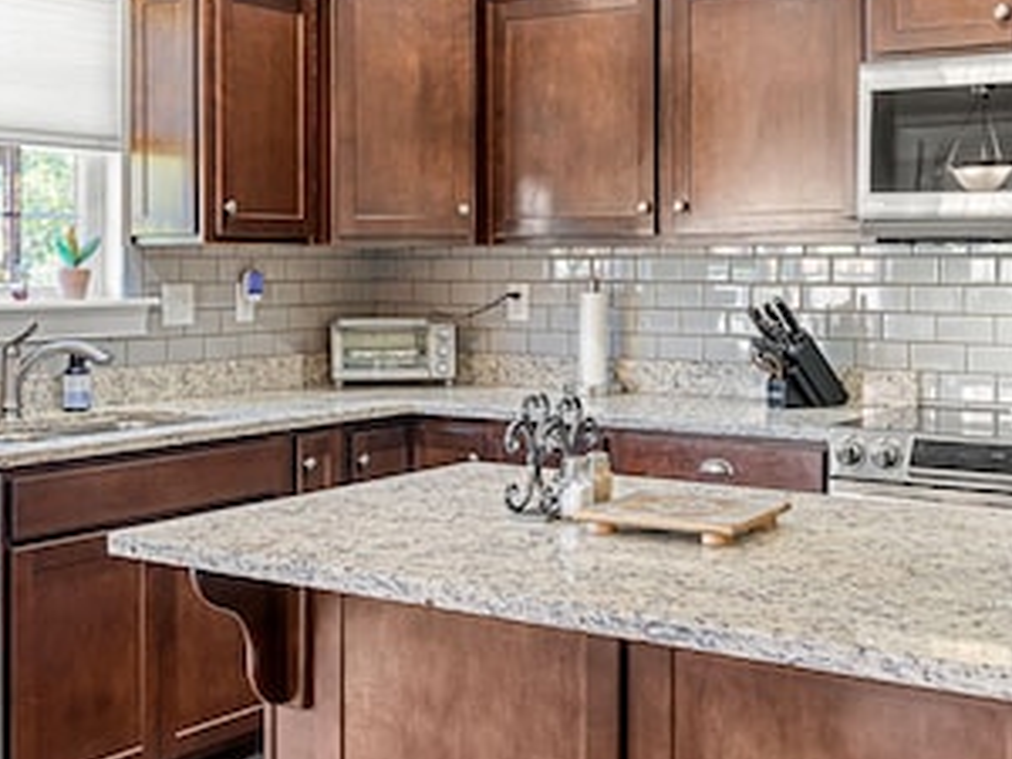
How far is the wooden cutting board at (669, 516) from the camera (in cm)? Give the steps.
Opposite edges: (578, 508), (778, 522)
Real size: about 30.8 cm
Size in pixels = sqrt((778 - 578)^2 + (522 - 508)^2) = 200 px
Focal length: about 1500 px
Distance from the camera = focal length * real size / size in pixels = 1500 * 30.8 / 200 = 231.0 cm
